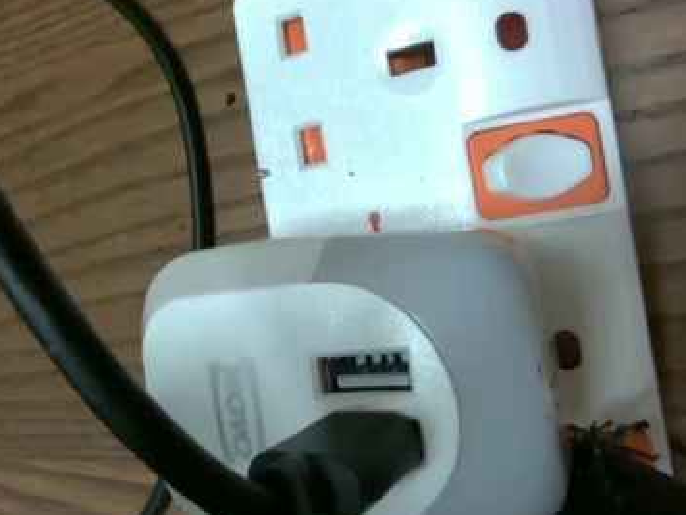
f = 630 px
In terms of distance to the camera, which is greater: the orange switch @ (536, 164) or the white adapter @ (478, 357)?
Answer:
orange switch
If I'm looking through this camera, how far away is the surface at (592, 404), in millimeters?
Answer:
112
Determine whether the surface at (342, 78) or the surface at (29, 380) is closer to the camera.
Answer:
surface at (342, 78)
